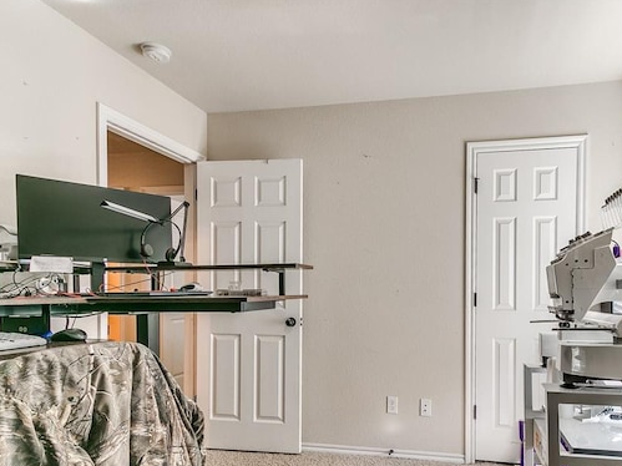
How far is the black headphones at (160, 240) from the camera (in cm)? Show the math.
Edge pixels: (138, 240), (184, 240)
Real span ≈ 23.1 cm
Span in the image = 184 - 138 = 46 px
Focal length ≈ 430 px
Distance = focal length × real span / span in the image = 430 × 23.1 / 46 = 215.9 cm
